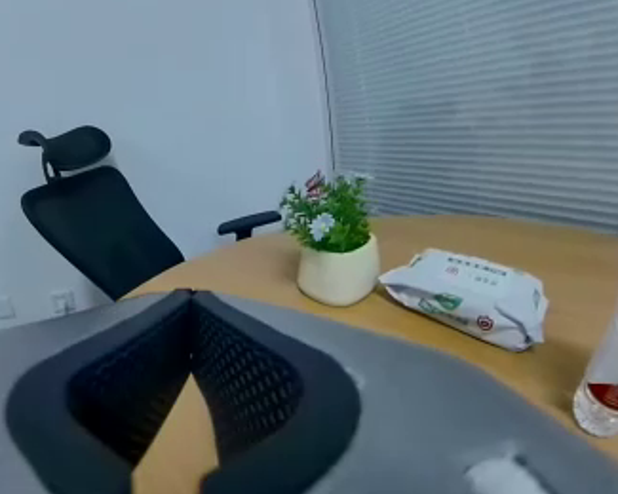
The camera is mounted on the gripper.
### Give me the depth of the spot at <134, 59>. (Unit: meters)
0.732 m

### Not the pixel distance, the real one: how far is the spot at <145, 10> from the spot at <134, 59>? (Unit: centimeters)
21.0 cm

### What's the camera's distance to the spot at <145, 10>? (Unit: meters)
0.684 m

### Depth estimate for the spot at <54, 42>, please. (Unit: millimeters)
529 mm

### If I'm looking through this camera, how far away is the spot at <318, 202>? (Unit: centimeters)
40.7 cm

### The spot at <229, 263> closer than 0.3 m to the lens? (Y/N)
N

